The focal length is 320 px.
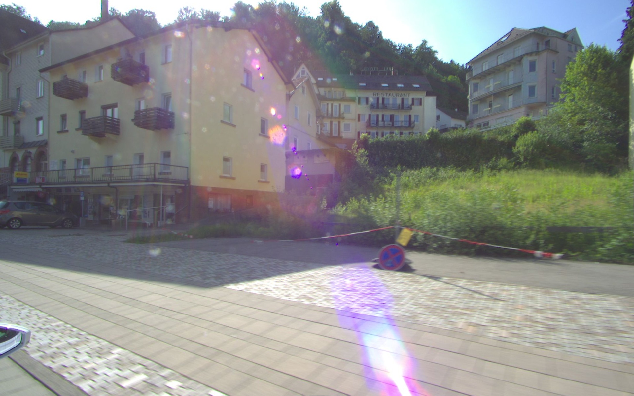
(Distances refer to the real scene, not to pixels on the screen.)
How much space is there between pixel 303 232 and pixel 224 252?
5.14 meters

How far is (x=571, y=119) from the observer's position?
34.0m

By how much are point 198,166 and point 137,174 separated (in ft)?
11.4

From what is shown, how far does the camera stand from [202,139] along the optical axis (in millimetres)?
21231

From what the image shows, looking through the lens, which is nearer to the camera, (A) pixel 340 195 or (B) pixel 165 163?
(B) pixel 165 163

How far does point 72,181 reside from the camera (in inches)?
866

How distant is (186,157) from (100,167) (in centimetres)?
930

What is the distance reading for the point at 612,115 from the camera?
28381mm

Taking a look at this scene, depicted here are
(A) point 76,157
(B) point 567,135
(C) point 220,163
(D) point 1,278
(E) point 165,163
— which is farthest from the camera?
(B) point 567,135

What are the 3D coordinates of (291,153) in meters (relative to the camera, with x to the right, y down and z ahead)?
(-2.90, -5.41, 36.08)

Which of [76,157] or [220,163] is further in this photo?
[76,157]

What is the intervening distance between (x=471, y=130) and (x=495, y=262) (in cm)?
3183

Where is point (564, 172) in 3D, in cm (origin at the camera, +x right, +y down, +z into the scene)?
(2175, -270, 2854)

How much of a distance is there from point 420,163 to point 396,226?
91.1 feet

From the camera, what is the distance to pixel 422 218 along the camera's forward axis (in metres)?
10.5

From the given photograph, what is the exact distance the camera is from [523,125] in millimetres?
33979

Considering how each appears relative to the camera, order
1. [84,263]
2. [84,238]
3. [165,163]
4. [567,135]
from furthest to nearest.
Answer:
1. [567,135]
2. [165,163]
3. [84,238]
4. [84,263]

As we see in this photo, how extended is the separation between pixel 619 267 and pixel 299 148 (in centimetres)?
3316

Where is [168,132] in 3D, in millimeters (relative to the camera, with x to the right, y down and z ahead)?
(-9868, -4540, 21429)

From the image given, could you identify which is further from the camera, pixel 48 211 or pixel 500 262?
pixel 48 211

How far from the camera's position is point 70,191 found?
2567 centimetres

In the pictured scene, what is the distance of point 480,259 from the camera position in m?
8.78

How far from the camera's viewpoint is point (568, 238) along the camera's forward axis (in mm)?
9286
